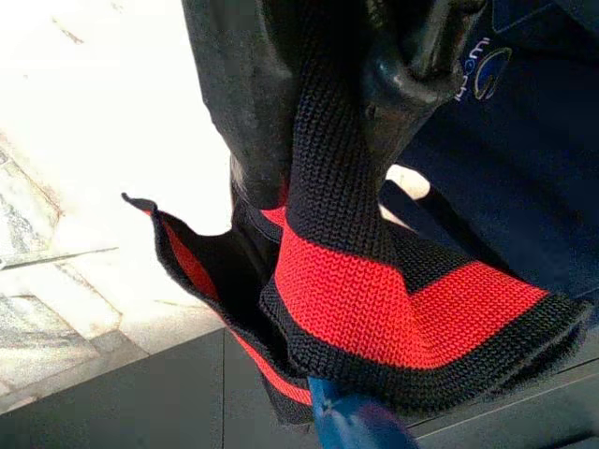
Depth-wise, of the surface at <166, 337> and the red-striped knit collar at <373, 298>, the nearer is the red-striped knit collar at <373, 298>.
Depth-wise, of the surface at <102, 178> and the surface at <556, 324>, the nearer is the surface at <556, 324>.
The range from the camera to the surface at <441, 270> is 7.2 centimetres.
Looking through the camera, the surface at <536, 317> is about 6.5 centimetres away.
